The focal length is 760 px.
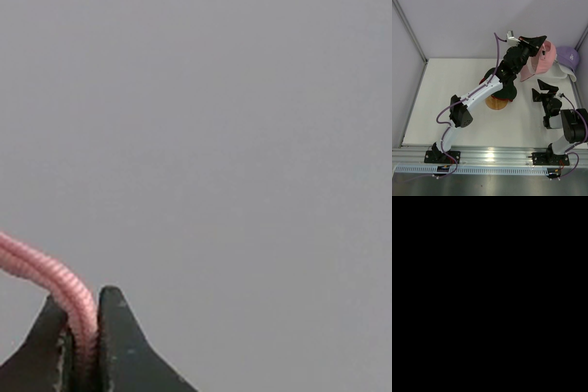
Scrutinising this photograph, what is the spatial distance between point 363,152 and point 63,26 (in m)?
0.245

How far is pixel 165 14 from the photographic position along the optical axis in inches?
23.23

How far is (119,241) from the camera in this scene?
0.546 metres

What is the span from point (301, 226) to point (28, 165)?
205 millimetres

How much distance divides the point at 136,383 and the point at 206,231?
46.0 cm

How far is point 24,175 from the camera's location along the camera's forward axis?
1.798ft

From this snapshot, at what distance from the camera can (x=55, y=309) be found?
0.127m

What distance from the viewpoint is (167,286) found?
0.543 metres

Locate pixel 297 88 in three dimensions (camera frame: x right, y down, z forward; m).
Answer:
(0.075, -0.081, 0.590)

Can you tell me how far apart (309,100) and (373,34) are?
0.076 metres

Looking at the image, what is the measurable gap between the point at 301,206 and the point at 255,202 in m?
0.034

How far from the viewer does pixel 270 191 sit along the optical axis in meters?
0.568

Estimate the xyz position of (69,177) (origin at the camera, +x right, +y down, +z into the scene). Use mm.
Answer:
(-94, -13, 551)

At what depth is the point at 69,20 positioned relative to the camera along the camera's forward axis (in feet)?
1.898

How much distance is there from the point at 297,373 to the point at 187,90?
0.221 m

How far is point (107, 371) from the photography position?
0.326 ft

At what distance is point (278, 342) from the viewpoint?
1.785 feet

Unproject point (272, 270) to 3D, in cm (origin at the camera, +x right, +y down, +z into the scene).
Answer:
(5.3, 5.4, 55.5)
